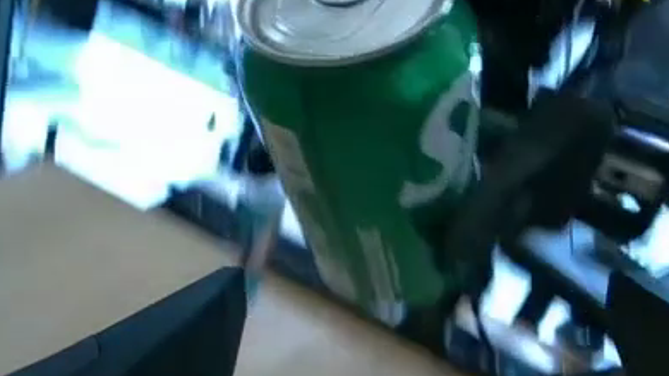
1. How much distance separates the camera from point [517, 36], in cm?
20.5 cm
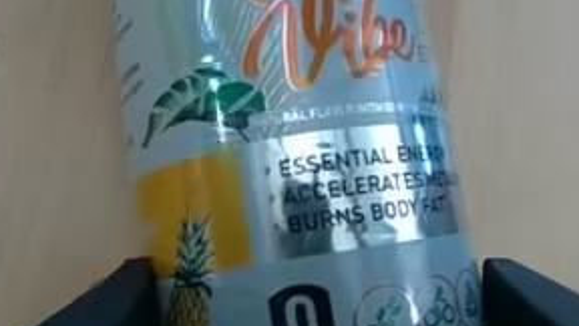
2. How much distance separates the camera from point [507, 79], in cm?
15.9 cm
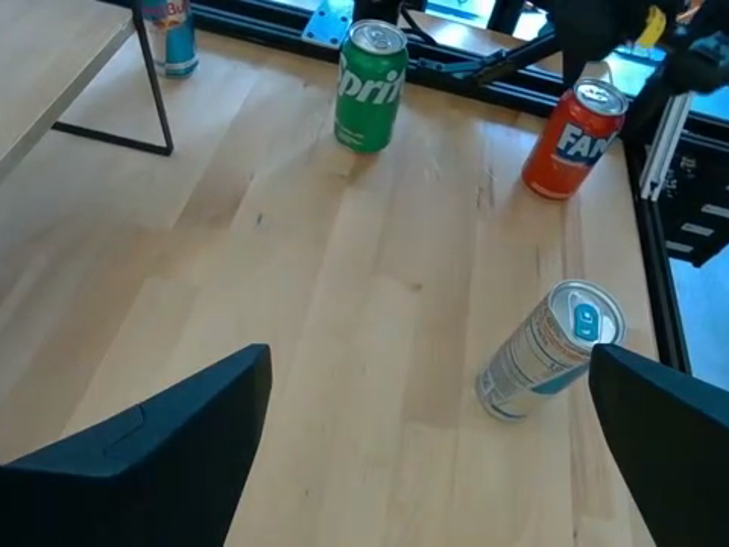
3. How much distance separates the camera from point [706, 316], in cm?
157.6 cm
